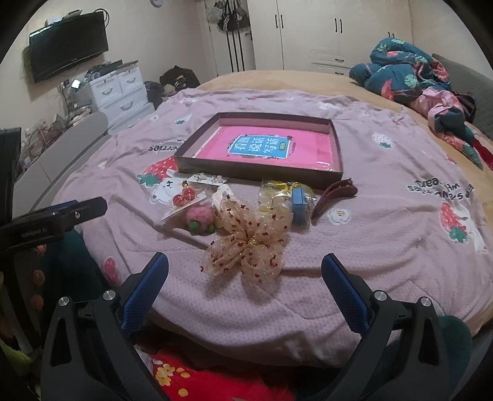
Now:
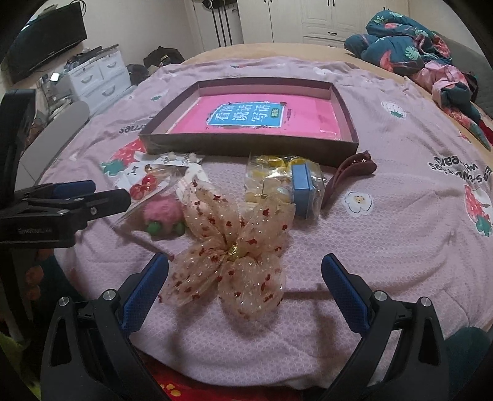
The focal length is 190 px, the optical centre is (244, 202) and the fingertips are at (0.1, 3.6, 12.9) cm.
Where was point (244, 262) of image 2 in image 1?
[259, 247]
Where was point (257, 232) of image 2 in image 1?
[268, 228]
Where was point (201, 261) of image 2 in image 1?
[231, 246]
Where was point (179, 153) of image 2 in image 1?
[208, 174]
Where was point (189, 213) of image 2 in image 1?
[224, 215]
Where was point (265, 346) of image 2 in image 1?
[270, 309]
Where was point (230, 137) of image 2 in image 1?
[248, 165]
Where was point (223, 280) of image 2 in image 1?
[245, 258]
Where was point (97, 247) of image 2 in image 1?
[138, 240]
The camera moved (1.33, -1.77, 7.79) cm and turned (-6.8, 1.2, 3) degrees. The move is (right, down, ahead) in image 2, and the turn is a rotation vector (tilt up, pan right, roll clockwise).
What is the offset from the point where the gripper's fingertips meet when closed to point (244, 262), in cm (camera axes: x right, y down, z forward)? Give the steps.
In image 1: (259, 247)
Lens distortion: small
Corrected for the turn = (259, 247) rotated by (6.8, -1.2, -3) degrees = (256, 223)
Disparity in y = 223 - 262 = -39 px
Pixels from centre = 223 - 202 = 21 px
Depth = (focal length · move down - pixels from centre · move ahead) / disparity = (190 · (-1.77) - 21 · 7.79) / (-39) = (-336.3 - 163.59) / (-39) = -499.89 / (-39) = 12.8 cm
Right of the camera ≈ 0.0 cm
Down from the camera ≈ 4.2 cm
From the fingertips = (right, down, depth) - fingertips = (0.0, 4.2, 12.8) - (0.1, 3.6, 12.9) = (-0.1, 0.6, -0.1) cm
Would the fingertips close on that exact spot? yes
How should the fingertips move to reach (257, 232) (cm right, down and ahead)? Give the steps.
In image 1: (268, 228)
Lens distortion: small
Corrected for the turn = (268, 228) rotated by (6.8, -1.2, -3) degrees = (264, 204)
Disparity in y = 204 - 232 = -28 px
Pixels from centre = 204 - 202 = 2 px
Depth = (focal length · move down - pixels from centre · move ahead) / disparity = (190 · (-1.77) - 2 · 7.79) / (-28) = (-336.3 - 15.58) / (-28) = -351.88 / (-28) = 12.6 cm
Right of the camera = (x - centre x) · depth / focal length = (257 - 244) · 12.6 / 190 = 0.9 cm
Down from the camera = (y - centre y) · depth / focal length = (232 - 202) · 12.6 / 190 = 2.0 cm
From the fingertips = (right, down, depth) - fingertips = (0.9, 2.0, 12.6) - (0.1, 3.6, 12.9) = (0.8, -1.6, -0.3) cm
Would the fingertips close on that exact spot? maybe
